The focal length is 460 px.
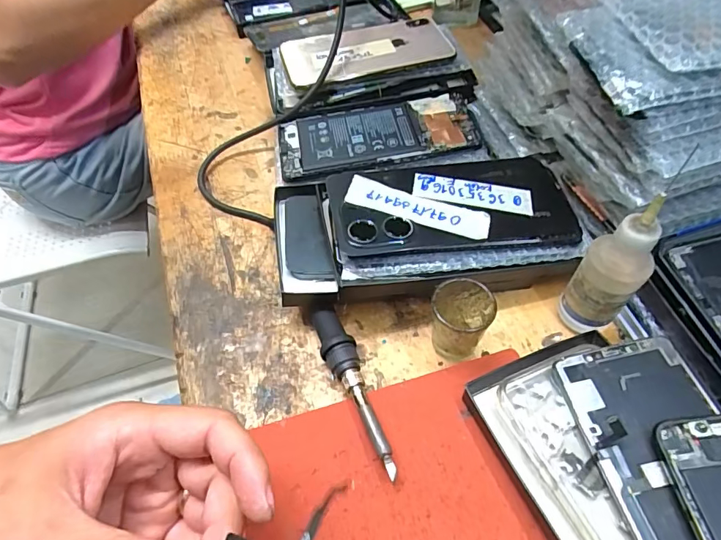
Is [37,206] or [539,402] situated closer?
[539,402]

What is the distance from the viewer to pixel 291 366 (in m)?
0.299

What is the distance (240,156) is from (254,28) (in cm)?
16.9

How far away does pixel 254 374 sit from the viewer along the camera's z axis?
11.66 inches

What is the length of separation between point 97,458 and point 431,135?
304 mm

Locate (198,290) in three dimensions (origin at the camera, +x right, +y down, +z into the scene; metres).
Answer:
(-0.118, 0.015, 0.331)

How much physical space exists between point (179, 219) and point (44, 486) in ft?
0.756

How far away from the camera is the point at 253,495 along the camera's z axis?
17.8cm

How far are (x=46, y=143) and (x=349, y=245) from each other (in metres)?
0.549

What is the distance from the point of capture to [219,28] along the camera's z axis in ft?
1.743

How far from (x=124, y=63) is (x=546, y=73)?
21.86 inches

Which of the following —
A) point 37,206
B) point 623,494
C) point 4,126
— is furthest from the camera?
point 37,206

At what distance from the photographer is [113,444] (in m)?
0.190

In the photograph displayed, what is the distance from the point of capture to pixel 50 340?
3.521ft

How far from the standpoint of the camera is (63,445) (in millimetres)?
188

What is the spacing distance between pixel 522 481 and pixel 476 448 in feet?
0.092

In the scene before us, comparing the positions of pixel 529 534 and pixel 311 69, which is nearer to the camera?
pixel 529 534

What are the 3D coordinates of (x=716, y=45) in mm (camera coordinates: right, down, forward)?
(176, -111, 226)

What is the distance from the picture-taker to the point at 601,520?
227 millimetres

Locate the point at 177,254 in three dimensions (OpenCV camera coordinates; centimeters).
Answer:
(-14.1, -1.2, 35.2)

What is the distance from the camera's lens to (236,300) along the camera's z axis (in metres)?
0.327

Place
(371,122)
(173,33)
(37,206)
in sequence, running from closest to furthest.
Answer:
(371,122) < (173,33) < (37,206)

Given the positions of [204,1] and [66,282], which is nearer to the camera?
[204,1]
